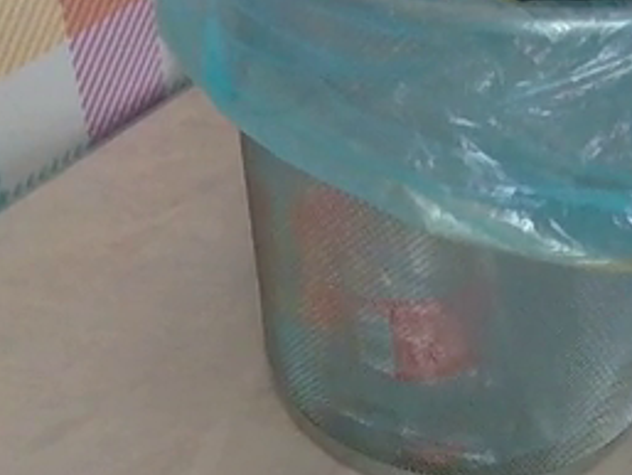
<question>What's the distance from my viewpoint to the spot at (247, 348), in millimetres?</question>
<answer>578 millimetres</answer>
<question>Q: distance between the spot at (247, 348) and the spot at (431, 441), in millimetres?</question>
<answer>141 millimetres</answer>
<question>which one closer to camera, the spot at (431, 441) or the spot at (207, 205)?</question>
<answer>the spot at (431, 441)</answer>
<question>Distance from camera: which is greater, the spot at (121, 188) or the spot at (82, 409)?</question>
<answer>the spot at (121, 188)</answer>
